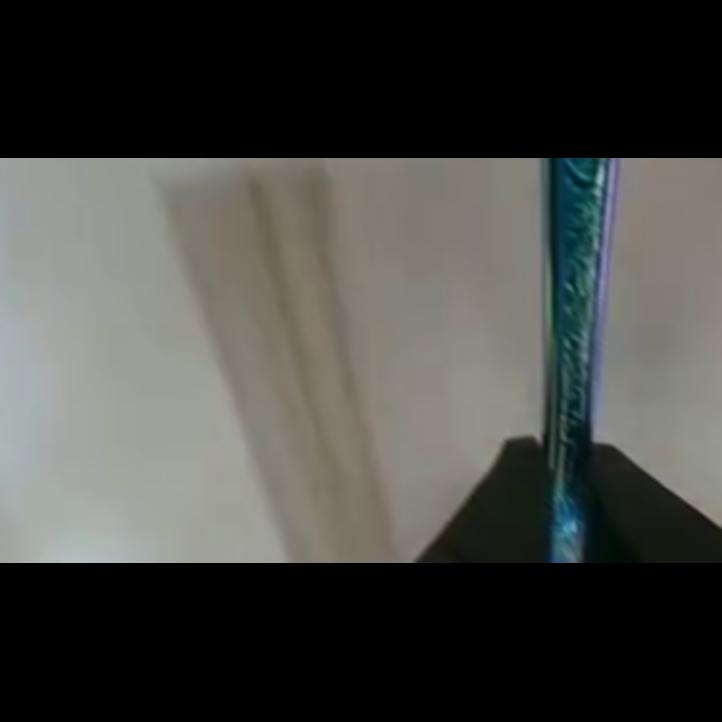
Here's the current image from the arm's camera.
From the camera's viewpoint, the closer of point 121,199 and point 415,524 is point 121,199.
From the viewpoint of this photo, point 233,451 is 5 inches away.
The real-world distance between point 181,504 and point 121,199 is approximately 2 inches.
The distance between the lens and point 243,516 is 5 inches.
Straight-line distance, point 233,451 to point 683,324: 3 inches.
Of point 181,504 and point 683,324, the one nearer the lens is point 683,324.
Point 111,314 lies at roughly 5 inches from the camera.
